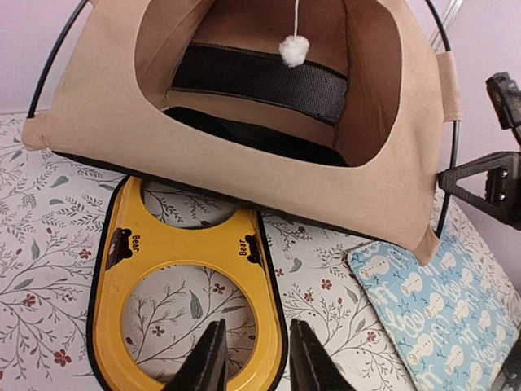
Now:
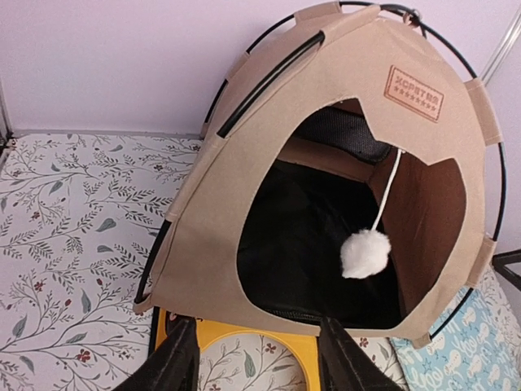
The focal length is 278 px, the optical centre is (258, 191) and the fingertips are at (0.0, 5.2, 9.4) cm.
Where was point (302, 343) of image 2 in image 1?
[250, 276]
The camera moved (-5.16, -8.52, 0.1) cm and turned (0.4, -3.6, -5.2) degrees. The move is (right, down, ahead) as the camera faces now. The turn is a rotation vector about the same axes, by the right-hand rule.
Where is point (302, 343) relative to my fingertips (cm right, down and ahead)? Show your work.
In image 1: (250, 276)
Lens distortion: too large to triangulate
Estimated depth ~ 28.0 cm
Right of the camera ~ 5.0 cm
Down from the camera ~ 17.1 cm
Offset = (right, down, depth) - fingertips = (5.0, 17.1, 28.0) - (0.0, 5.2, 9.4) = (5.0, 11.9, 18.6) cm
If I closed now, would that point be between the fingertips? no
